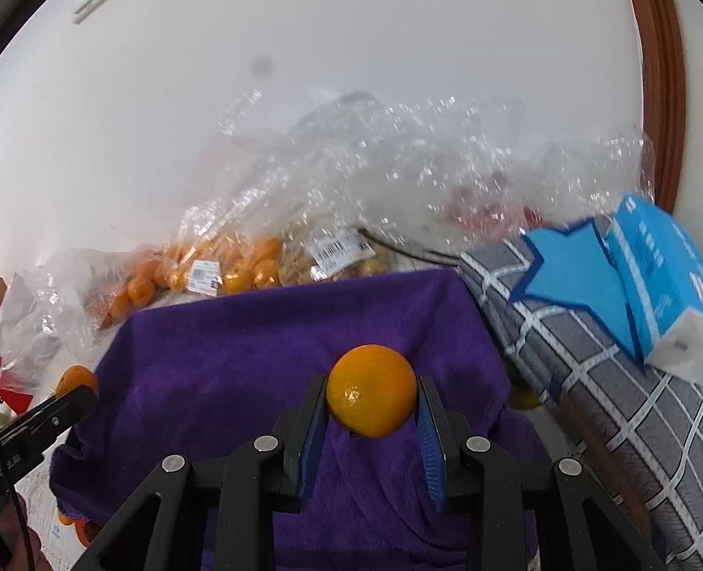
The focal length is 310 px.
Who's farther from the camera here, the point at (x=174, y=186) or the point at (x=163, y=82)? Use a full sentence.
Of the point at (x=174, y=186) and the point at (x=163, y=82), the one sitting further away is the point at (x=174, y=186).
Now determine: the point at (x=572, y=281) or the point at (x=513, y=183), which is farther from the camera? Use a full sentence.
Of the point at (x=572, y=281) and the point at (x=513, y=183), the more remote from the camera is the point at (x=513, y=183).
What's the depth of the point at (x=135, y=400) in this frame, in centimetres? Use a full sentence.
From where the picture was taken, the point at (x=135, y=400) is about 22.0 centimetres away.
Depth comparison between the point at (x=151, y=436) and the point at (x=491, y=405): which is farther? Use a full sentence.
Between the point at (x=151, y=436) and the point at (x=491, y=405), the one lying at greater depth is the point at (x=151, y=436).
